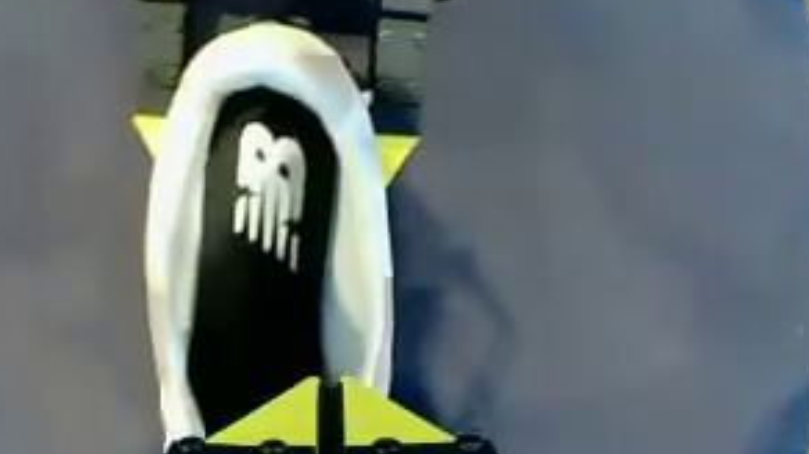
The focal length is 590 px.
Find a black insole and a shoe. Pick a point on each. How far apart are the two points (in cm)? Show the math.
Black insole: at (272, 159), depth ~ 25.1 cm
Shoe: at (267, 261), depth ~ 24.9 cm
Gap across the image ~ 4.4 cm
Depth gap = 25.1 - 24.9 = 0.2 cm
Total distance = sqrt(gap across the image**2 + depth gap**2) = sqrt(4.4**2 + 0.2**2) = 4.4 cm
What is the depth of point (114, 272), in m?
0.285
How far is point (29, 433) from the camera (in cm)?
27.3
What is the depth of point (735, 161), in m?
0.298
